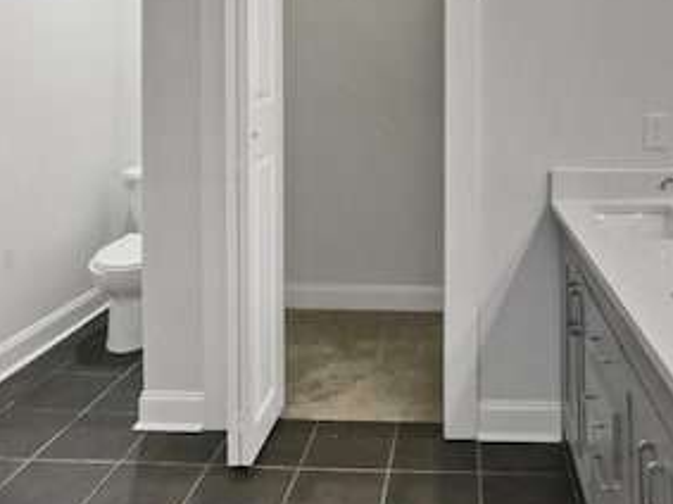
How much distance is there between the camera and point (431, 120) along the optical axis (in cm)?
561

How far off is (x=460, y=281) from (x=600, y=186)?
2.05 feet

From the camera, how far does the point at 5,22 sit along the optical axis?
174 inches

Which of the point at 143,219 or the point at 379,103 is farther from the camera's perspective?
the point at 379,103

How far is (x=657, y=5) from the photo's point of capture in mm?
3531

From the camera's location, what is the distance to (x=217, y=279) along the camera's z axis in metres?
3.74

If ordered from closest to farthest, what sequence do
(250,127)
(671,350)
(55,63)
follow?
(671,350) → (250,127) → (55,63)

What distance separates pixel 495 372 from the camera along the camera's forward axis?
3734 mm

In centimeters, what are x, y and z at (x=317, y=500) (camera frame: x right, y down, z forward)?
(-5, 78, 320)

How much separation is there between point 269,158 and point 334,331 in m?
1.73

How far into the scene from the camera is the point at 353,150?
5.71 meters

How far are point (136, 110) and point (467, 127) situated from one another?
8.96 feet

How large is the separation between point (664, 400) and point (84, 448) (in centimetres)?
254

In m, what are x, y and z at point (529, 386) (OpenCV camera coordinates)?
(0.72, 0.50, 3.72)

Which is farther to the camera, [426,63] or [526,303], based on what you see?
[426,63]

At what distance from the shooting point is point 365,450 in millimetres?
3629

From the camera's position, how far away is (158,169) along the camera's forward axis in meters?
3.79

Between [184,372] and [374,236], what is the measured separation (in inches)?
82.8

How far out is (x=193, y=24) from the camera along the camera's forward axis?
370cm

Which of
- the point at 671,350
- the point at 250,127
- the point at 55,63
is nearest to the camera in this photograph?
the point at 671,350

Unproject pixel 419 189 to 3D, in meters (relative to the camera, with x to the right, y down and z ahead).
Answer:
(0.48, -0.36, 5.68)

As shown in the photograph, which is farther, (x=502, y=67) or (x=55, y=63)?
(x=55, y=63)

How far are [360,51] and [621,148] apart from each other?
7.71 feet
